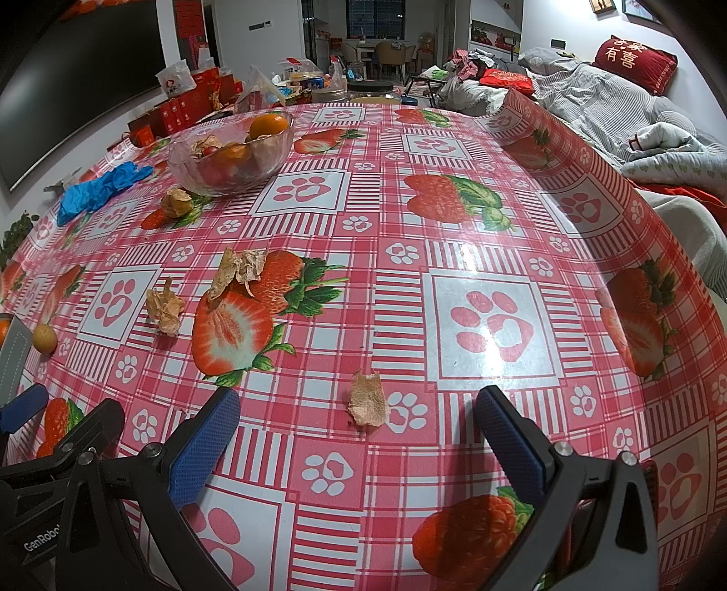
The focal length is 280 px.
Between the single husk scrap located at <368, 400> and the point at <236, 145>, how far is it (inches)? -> about 8.3 in
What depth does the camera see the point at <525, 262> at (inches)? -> about 6.3 in
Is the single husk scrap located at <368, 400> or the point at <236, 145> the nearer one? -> the single husk scrap located at <368, 400>
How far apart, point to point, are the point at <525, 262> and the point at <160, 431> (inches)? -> about 9.2 in
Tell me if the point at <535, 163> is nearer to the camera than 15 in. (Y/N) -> Y
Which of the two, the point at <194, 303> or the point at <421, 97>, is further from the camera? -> the point at <421, 97>
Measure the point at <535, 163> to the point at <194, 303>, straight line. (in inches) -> about 14.2 in
